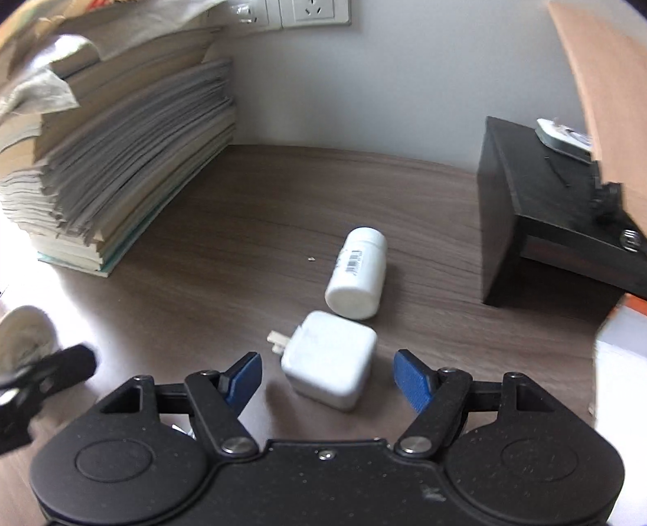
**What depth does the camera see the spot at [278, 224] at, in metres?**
0.27 m

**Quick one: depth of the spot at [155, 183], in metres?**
0.28 m

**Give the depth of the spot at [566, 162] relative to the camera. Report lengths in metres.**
0.19 m

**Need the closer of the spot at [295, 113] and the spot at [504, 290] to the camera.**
the spot at [504, 290]

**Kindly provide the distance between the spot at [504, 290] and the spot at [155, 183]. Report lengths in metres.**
0.34 m

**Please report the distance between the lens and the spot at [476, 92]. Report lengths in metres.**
0.27 m

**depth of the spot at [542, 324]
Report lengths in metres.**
0.17 m

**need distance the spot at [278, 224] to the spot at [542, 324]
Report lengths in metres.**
0.23 m

